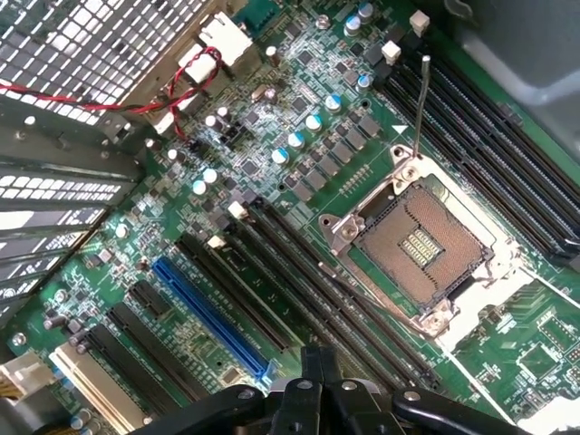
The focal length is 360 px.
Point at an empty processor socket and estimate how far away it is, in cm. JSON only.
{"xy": [421, 246], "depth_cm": 20.2}
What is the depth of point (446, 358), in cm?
20.4
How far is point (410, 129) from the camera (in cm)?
20.0
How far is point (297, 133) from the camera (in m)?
0.198
